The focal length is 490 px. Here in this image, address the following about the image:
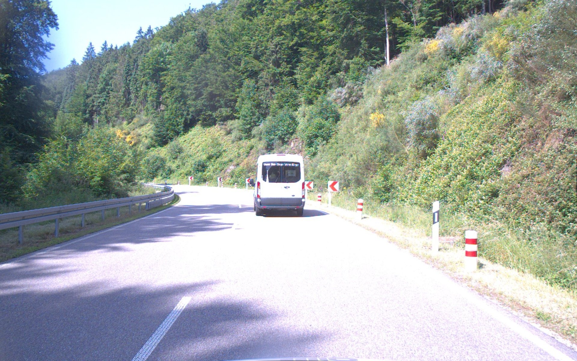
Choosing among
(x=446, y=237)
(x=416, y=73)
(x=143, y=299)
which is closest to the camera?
(x=143, y=299)

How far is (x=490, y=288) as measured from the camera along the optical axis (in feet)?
23.1

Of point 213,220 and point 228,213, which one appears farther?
point 228,213

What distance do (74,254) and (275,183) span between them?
32.7ft

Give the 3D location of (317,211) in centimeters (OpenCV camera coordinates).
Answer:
(117, 155, 2335)

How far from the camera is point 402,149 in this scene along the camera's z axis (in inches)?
1069

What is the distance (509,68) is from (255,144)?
6503cm

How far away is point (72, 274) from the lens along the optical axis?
782cm

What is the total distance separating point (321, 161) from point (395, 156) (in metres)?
19.1

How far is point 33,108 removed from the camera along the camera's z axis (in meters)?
62.2

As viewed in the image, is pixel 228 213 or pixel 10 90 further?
pixel 10 90

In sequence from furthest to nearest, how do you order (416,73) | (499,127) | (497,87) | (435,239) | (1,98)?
(1,98) → (416,73) → (497,87) → (499,127) → (435,239)

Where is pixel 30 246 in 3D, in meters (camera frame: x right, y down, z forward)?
(-6.00, 1.50, 11.09)

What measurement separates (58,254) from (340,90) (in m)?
60.1

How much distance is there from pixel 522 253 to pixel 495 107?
11.9 metres

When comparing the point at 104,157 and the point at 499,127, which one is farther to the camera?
the point at 104,157

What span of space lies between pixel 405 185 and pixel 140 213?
12.6 metres

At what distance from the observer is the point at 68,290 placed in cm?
672

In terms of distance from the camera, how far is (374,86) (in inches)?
2208

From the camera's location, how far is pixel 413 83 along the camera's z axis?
1654 inches

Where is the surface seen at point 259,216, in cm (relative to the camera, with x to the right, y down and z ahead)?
(-139, 151, 1986)

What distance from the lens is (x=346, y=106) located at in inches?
2608

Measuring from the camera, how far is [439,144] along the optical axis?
22519 millimetres
